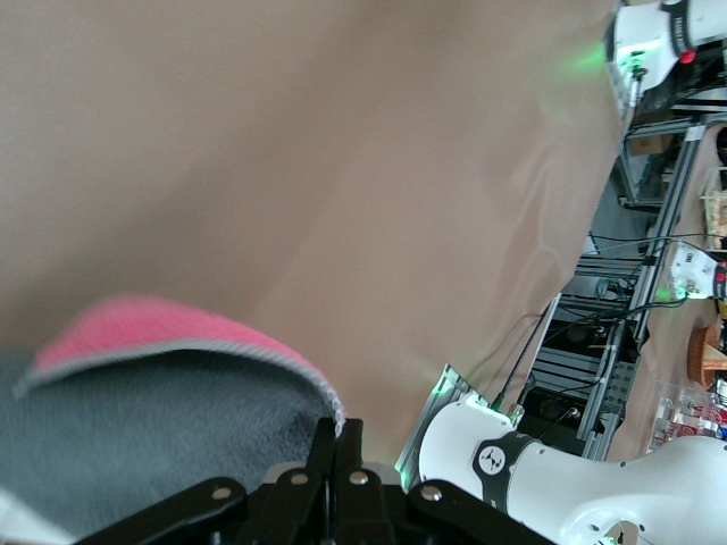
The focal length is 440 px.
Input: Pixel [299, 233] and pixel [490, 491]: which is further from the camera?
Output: pixel [490, 491]
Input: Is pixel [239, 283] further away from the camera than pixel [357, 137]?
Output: no
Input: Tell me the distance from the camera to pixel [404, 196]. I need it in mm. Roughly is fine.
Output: about 609 mm
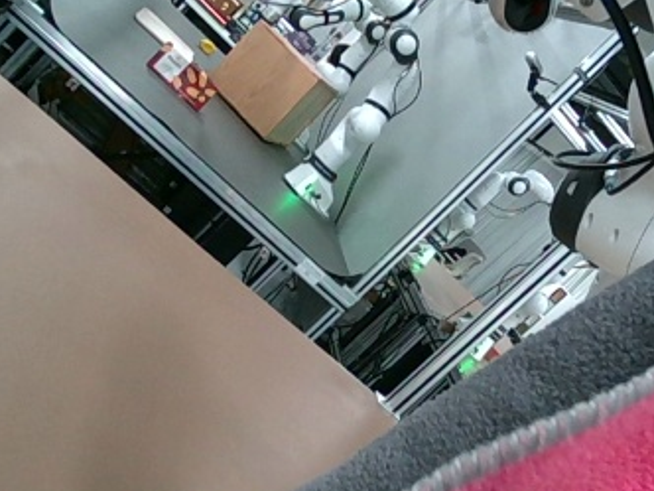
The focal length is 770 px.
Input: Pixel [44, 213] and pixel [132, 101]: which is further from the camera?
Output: pixel [132, 101]
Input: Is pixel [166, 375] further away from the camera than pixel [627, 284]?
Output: yes
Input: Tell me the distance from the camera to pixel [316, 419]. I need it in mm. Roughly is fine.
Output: about 1356 mm
